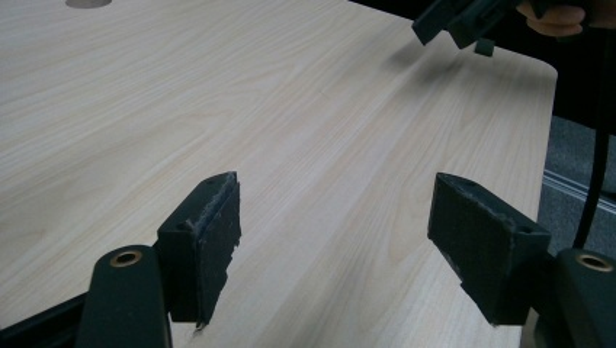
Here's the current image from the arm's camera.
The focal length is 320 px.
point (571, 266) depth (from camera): 6.2 cm.
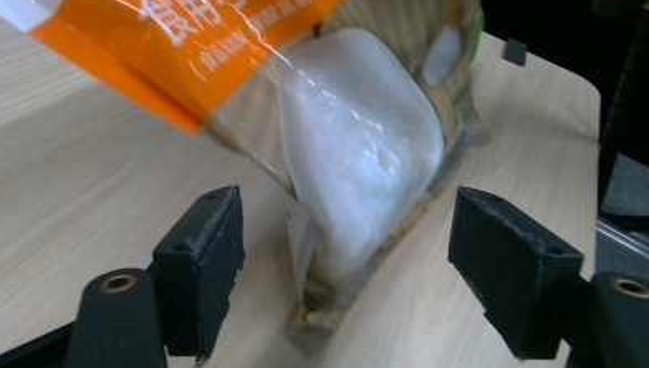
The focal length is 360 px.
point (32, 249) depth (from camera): 13.9 cm.
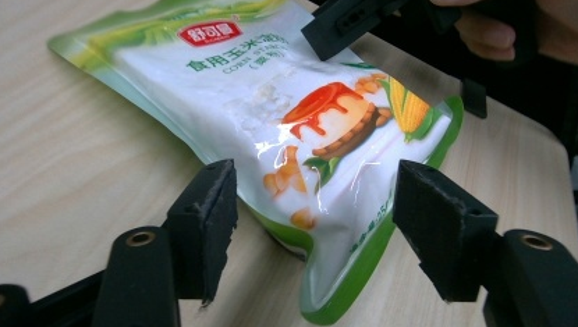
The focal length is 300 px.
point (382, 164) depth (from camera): 12.7 cm.
